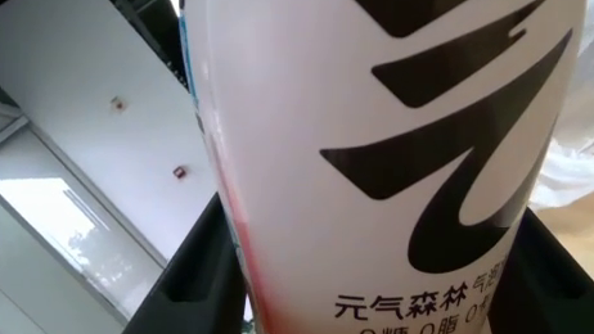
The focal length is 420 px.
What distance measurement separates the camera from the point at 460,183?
0.061 meters

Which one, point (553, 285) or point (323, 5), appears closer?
point (323, 5)

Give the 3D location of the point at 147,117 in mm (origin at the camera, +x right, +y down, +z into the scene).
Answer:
(-1300, -423, 3768)

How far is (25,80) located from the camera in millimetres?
3733

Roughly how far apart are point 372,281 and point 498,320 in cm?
4.5

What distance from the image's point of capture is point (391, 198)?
2.37 inches

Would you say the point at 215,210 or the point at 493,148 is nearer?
the point at 493,148

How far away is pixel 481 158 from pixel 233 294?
0.057m

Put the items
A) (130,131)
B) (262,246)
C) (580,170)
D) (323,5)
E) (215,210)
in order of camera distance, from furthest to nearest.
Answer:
(130,131)
(580,170)
(215,210)
(262,246)
(323,5)

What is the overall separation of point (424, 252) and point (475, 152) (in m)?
0.018

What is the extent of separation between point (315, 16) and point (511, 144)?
34 mm

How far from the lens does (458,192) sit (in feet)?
0.201

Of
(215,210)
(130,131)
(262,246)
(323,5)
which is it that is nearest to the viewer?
(323,5)

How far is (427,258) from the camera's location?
0.216 feet

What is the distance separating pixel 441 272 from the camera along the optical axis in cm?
6.8

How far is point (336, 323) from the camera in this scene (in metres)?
0.073

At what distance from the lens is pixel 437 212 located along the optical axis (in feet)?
0.204

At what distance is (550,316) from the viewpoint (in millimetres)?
70

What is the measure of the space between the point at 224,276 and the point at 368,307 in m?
0.032

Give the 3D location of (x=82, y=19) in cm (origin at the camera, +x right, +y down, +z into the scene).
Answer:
(-181.0, -124.4, 374.7)

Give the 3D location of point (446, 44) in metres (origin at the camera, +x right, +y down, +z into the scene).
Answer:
(0.018, -0.015, 0.051)

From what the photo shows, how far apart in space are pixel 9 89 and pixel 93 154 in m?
0.854
